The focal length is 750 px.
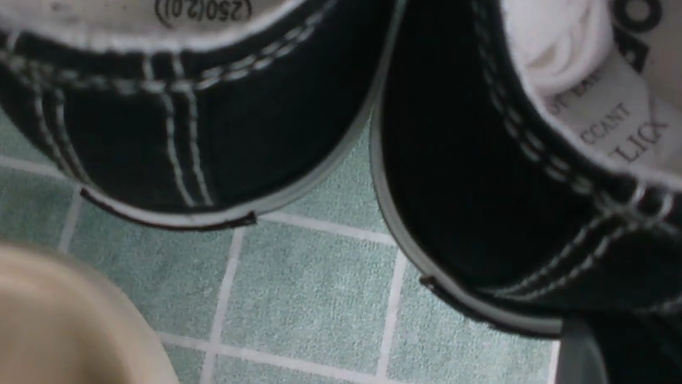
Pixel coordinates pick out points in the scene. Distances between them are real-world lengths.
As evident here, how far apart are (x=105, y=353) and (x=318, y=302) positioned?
0.059 m

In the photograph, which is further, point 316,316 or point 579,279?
point 316,316

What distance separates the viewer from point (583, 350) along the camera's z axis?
0.095 metres

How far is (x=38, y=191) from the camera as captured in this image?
0.214 meters

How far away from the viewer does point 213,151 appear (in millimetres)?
89

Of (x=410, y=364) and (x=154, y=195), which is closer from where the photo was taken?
(x=154, y=195)

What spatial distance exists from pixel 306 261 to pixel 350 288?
0.015 meters

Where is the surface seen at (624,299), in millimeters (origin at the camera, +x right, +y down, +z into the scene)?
(32, 12, 87)

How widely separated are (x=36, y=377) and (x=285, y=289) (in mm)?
69

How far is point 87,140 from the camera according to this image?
0.275 feet

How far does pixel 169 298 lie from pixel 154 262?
11 millimetres

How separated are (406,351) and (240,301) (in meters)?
0.049

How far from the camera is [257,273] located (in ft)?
0.707

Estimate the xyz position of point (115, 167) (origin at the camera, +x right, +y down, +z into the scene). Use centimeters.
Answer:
(-2.8, -0.3, 9.2)

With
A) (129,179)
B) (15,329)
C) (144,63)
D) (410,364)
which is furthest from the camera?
(410,364)

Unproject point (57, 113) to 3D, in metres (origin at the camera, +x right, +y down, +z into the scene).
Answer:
(-0.029, -0.008, 0.077)

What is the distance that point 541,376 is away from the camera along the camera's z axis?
21.6 cm

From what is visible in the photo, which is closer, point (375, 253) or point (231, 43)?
point (231, 43)

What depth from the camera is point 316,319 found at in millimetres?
215

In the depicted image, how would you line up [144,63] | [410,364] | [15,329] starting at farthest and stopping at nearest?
[410,364], [15,329], [144,63]

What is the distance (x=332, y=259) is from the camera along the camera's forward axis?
218 millimetres

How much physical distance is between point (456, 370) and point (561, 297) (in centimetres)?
12.8

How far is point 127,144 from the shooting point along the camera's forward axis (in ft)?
0.277
